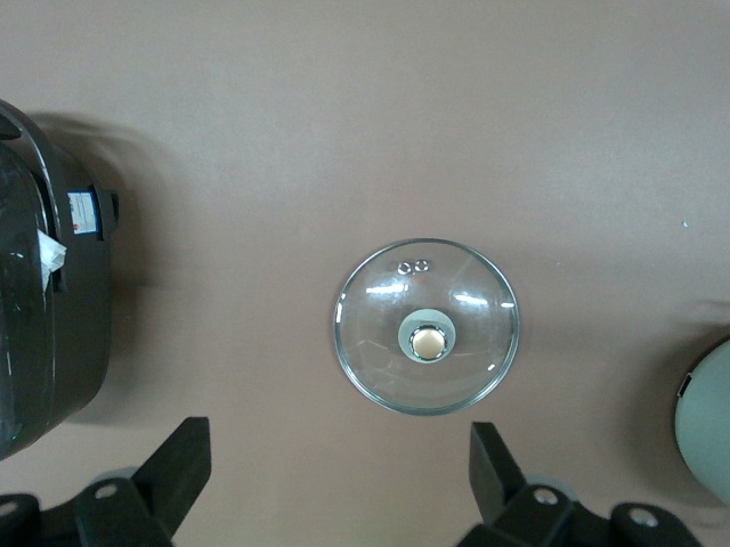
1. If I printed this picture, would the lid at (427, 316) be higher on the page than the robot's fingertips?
Yes.
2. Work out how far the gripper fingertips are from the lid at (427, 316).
Distance from the claw tips to the lid at (427, 316) is estimated at 394 mm.
